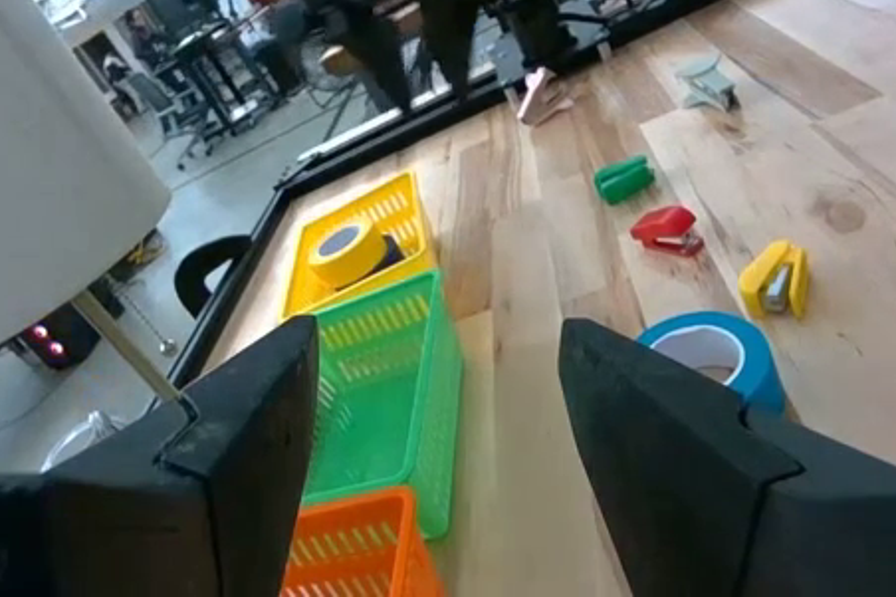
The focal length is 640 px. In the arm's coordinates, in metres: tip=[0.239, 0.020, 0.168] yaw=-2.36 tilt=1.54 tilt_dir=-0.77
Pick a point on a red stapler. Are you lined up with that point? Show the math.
Red stapler: at (663, 229)
Where the gripper would land, going straight down: below the picture
Gap right in the picture ≈ 0.093 m
Gap up in the picture ≈ 0.254 m
Picture right, in the arm's axes = (cos(yaw), sin(yaw)) = (cos(-2.36), sin(-2.36)) = (-0.710, -0.704)
Picture up, in the arm's axes = (-sin(yaw), cos(yaw)) = (0.704, -0.710)
Move = gap right × picture right + gap up × picture up = 0.093 × (-0.710, -0.704) + 0.254 × (0.704, -0.710) = (0.113, -0.246) m
Goal = tip + move = (0.239, 0.020) + (0.113, -0.246) = (0.352, -0.226) m
Length of the move = √(0.113² + (-0.246)²) = 0.271 m
Lined up (within 0.02 m)? 0.271 ≥ 0.02, so no
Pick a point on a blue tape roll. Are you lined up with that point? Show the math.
Blue tape roll: at (702, 338)
Where the gripper would land, going straight down: below the picture
Gap right in the picture ≈ 0.070 m
Gap up in the picture ≈ 0.157 m
Picture right, in the arm's axes = (cos(yaw), sin(yaw)) = (cos(-2.36), sin(-2.36)) = (-0.710, -0.704)
Picture up, in the arm's axes = (-sin(yaw), cos(yaw)) = (0.704, -0.710)
Move = gap right × picture right + gap up × picture up = 0.070 × (-0.710, -0.704) + 0.157 × (0.704, -0.710) = (0.061, -0.161) m
Goal = tip + move = (0.239, 0.020) + (0.061, -0.161) = (0.300, -0.141) m
Length of the move = √(0.061² + (-0.161)²) = 0.172 m
Lined up (within 0.02 m)? 0.172 ≥ 0.02, so no
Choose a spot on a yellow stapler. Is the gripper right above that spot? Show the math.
Yellow stapler: at (774, 280)
Where the gripper would land, going straight down: below the picture
Gap right in the picture ≈ 0.115 m
Gap up in the picture ≈ 0.181 m
Picture right, in the arm's axes = (cos(yaw), sin(yaw)) = (cos(-2.36), sin(-2.36)) = (-0.710, -0.704)
Picture up, in the arm's axes = (-sin(yaw), cos(yaw)) = (0.704, -0.710)
Move = gap right × picture right + gap up × picture up = 0.115 × (-0.710, -0.704) + 0.181 × (0.704, -0.710) = (0.046, -0.209) m
Goal = tip + move = (0.239, 0.020) + (0.046, -0.209) = (0.285, -0.189) m
Length of the move = √(0.046² + (-0.209)²) = 0.214 m
Lined up (within 0.02 m)? 0.214 ≥ 0.02, so no
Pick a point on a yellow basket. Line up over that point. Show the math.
Yellow basket: at (391, 207)
Where the gripper would land, going straight down: below the picture
Gap right in the picture ≈ -0.070 m
Gap up in the picture ≈ 0.427 m
Picture right, in the arm's axes = (cos(yaw), sin(yaw)) = (cos(-2.36), sin(-2.36)) = (-0.710, -0.704)
Picture up, in the arm's axes = (-sin(yaw), cos(yaw)) = (0.704, -0.710)
Move = gap right × picture right + gap up × picture up = -0.070 × (-0.710, -0.704) + 0.427 × (0.704, -0.710) = (0.350, -0.254) m
Goal = tip + move = (0.239, 0.020) + (0.350, -0.254) = (0.589, -0.234) m
Length of the move = √(0.350² + (-0.254)²) = 0.432 m
Lined up already (within 0.02 m)? 0.432 ≥ 0.02, so no
